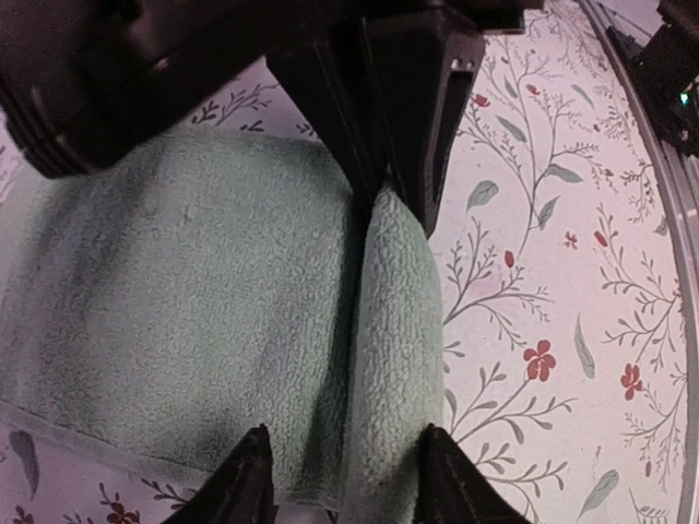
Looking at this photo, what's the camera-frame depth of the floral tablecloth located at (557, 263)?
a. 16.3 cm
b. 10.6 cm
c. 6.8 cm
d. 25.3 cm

a

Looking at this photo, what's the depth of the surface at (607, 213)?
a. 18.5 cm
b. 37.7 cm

a

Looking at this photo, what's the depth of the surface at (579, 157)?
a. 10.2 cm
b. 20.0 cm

b

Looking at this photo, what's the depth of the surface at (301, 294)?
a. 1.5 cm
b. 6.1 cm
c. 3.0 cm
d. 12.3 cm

d

